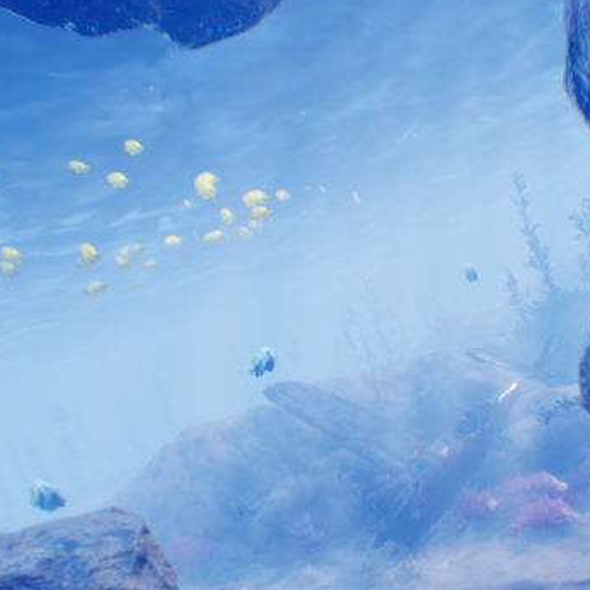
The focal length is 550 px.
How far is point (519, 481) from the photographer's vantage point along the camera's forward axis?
12.4 m

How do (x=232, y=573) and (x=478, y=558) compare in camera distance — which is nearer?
(x=478, y=558)

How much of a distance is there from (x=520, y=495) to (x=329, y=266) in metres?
51.1

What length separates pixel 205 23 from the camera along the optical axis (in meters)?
8.70

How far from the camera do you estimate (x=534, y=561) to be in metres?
9.22

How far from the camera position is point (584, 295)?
23.8m

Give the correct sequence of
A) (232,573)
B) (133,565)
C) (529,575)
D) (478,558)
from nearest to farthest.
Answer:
(133,565)
(529,575)
(478,558)
(232,573)

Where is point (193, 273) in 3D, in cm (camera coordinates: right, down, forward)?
(-691, -132, 4146)

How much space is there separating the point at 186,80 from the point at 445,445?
1237cm

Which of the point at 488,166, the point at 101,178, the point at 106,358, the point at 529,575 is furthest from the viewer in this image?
the point at 106,358

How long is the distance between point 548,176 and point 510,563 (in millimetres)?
51294

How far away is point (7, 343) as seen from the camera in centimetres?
4348

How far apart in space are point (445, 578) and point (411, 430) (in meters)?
6.88

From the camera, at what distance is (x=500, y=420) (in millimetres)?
15680

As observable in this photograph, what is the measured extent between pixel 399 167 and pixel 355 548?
2378 cm

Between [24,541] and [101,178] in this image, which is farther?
[101,178]

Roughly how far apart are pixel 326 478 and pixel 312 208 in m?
21.7

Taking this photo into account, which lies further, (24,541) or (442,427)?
(442,427)

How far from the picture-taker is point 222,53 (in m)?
15.7

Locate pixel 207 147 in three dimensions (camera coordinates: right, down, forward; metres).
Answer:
(-2.95, -5.22, 21.19)

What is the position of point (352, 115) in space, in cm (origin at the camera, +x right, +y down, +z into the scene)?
(246, -706, 2238)

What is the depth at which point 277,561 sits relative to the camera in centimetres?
1424

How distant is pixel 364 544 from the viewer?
13.3 meters
